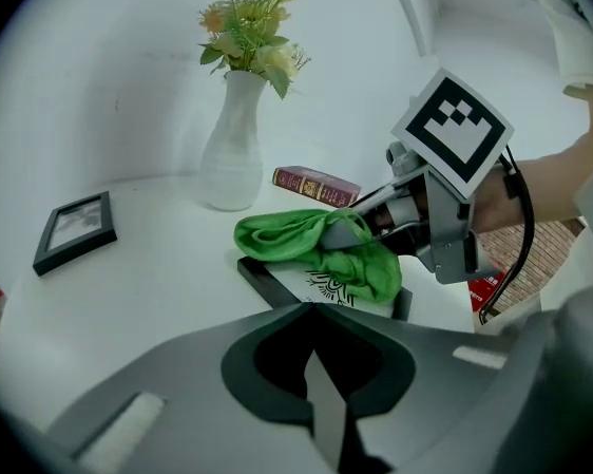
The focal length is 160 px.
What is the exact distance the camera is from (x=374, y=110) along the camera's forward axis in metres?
0.718

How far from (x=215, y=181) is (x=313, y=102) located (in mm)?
516

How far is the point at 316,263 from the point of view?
15.6cm

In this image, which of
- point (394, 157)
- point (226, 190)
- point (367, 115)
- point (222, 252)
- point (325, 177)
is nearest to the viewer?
point (394, 157)

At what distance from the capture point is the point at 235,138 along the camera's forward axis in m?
0.186

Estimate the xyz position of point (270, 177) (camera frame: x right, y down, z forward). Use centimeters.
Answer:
(-8.0, -17.8, 46.0)

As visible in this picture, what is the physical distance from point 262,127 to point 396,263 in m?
0.488

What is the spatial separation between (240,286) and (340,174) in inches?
32.39

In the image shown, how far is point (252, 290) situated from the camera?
0.135 meters

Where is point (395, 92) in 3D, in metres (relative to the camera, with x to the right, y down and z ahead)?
(0.686, -1.036, 0.757)

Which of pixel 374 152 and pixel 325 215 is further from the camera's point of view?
pixel 374 152

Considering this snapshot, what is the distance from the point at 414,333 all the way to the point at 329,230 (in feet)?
0.334

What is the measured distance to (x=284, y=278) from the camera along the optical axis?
144mm

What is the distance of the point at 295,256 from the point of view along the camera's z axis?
0.145 metres

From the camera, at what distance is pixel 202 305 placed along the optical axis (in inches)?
4.38

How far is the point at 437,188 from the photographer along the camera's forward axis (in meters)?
0.081

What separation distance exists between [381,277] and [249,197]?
21.6 centimetres

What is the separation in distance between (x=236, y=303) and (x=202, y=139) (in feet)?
1.319

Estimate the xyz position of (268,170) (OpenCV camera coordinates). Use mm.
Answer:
(-96, -223, 507)

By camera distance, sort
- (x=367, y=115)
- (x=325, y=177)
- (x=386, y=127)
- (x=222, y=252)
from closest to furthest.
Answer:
1. (x=222, y=252)
2. (x=325, y=177)
3. (x=367, y=115)
4. (x=386, y=127)

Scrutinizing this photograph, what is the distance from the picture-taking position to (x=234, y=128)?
0.181m

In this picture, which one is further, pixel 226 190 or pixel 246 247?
pixel 226 190

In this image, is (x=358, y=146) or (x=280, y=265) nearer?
(x=280, y=265)
